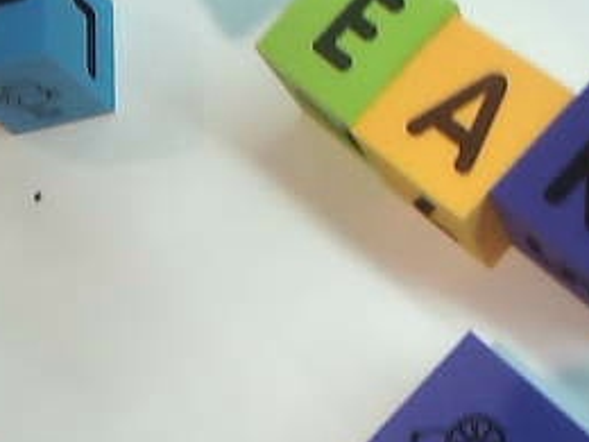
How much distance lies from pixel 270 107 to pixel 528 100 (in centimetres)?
12.6

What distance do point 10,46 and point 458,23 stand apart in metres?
0.18

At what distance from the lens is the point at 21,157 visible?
0.46m

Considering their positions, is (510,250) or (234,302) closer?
(510,250)

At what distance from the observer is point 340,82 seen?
0.35 meters

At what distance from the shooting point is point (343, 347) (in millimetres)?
380

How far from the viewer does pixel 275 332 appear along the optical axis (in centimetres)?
39.2

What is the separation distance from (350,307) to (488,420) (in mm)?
94

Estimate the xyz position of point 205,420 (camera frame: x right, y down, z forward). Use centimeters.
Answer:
(-3.4, 7.7, 39.0)

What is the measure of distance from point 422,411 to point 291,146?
14.3 cm

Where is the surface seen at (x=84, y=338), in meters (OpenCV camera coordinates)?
(-0.087, 0.049, 0.422)

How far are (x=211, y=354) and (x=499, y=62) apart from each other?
15.4 cm

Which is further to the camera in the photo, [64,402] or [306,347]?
[64,402]

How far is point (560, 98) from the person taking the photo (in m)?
0.33

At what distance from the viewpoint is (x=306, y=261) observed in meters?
0.40

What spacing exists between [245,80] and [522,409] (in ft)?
0.64

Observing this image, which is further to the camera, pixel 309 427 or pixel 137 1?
pixel 137 1

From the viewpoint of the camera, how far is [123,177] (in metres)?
0.44

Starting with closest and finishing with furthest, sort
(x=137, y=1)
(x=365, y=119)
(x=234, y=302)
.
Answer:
(x=365, y=119) → (x=234, y=302) → (x=137, y=1)

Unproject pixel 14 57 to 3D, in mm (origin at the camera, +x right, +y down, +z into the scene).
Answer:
(-109, -63, 411)

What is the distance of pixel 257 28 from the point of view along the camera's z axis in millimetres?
439

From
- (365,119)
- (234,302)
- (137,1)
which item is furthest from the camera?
(137,1)

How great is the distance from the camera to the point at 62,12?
1.389 ft
